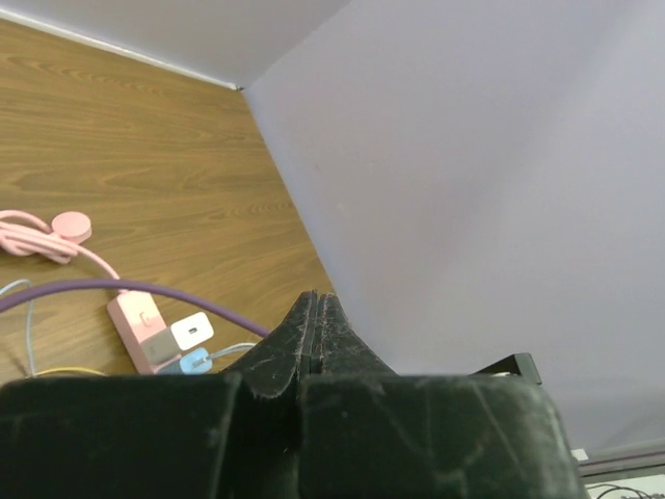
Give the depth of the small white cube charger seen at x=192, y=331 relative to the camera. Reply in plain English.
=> I'd estimate 450 millimeters.
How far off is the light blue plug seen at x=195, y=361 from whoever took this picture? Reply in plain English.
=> Around 450 millimeters.
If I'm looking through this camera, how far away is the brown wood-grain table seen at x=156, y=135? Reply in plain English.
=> I'd estimate 651 millimeters.
